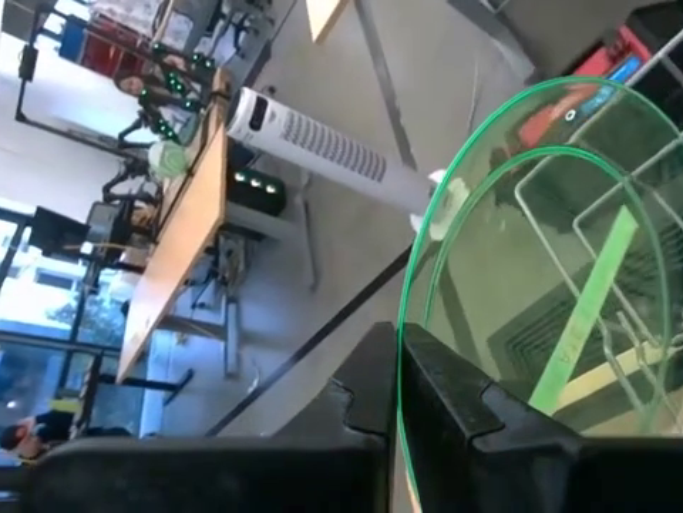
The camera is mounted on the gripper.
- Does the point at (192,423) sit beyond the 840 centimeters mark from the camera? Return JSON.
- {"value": false}
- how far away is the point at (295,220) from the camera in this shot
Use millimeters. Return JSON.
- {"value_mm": 3105}
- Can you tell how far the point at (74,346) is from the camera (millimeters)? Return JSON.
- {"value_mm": 4010}
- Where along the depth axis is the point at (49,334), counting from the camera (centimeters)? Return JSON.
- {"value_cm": 407.8}
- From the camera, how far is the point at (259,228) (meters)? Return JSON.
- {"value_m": 2.716}
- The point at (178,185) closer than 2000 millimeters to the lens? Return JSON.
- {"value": false}
